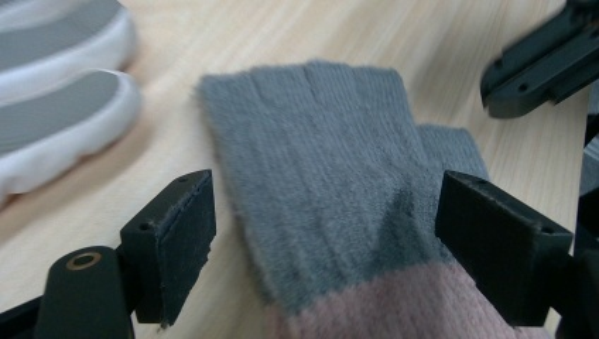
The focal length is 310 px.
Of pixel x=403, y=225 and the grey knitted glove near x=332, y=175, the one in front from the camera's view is pixel x=403, y=225.
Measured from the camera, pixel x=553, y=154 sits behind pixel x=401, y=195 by 7.3 centimeters.
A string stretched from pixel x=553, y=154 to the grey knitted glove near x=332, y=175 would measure 14.6 centimeters.
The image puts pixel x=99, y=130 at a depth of 10.6 centimeters.
